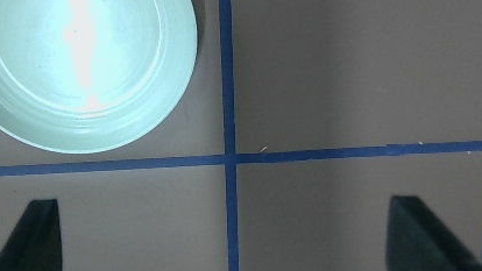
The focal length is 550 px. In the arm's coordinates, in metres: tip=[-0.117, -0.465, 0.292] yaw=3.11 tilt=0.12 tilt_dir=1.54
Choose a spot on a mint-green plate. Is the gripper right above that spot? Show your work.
Mint-green plate: at (70, 19)
Spot straight below the gripper: (205, 7)
Offset right in the image: about -0.109 m
Offset up in the image: about -0.006 m
Image right, in the arm's axes = (cos(yaw), sin(yaw)) = (cos(3.11), sin(3.11)) = (-1.000, 0.032)
Image up, in the arm's axes = (-sin(yaw), cos(yaw)) = (-0.032, -1.000)
Move = offset right * image right + offset up * image up = -0.109 * (-1.000, 0.032) + (-0.006) * (-0.032, -1.000) = (0.109, 0.003) m
Target = tip + move = (-0.117, -0.465) + (0.109, 0.003) = (-0.008, -0.462) m
Length of the move = sqrt(0.109^2 + 0.003^2) = 0.109 m
Lined up (within 0.02 m)? 0.109 >= 0.02, so no
